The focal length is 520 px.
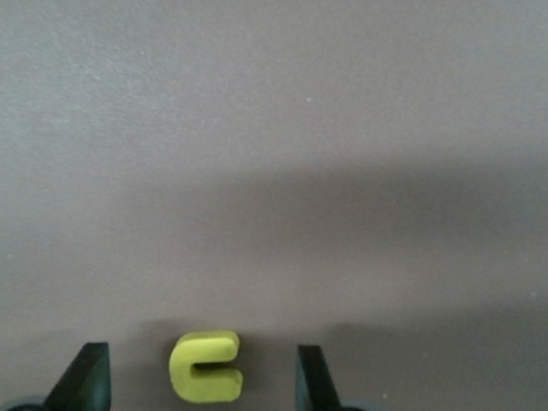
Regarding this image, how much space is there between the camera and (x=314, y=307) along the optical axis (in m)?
0.18

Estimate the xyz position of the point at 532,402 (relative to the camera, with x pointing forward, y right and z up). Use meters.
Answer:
(0.189, 0.091, -0.069)

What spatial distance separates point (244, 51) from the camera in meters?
0.17

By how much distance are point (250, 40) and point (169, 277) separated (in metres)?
0.09

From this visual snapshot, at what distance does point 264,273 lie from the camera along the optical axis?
18.3 cm

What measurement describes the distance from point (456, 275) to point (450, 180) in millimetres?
33

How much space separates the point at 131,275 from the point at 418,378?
0.11m

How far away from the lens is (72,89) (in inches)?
6.87

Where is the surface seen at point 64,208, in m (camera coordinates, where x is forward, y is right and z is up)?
(0.179, -0.075, -0.001)

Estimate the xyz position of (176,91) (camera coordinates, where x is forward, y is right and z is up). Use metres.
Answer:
(0.175, -0.034, 0.040)

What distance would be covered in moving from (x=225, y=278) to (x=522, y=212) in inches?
4.12

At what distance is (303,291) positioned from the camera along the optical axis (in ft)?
0.60

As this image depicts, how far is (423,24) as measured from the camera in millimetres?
173

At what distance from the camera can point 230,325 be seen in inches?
7.29

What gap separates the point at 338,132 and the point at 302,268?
0.05m

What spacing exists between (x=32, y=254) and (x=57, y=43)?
0.249ft

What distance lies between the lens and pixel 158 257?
0.597ft

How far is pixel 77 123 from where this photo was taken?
17.6 centimetres
